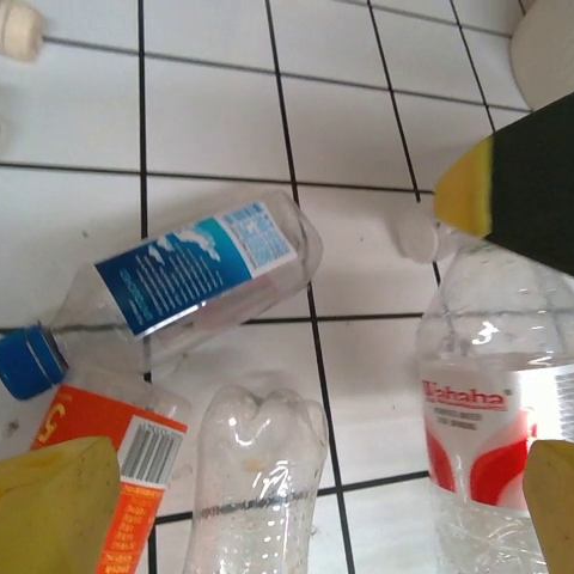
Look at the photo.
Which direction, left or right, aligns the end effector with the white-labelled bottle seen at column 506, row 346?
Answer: Right
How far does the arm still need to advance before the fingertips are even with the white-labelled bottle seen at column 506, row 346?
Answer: 69 mm
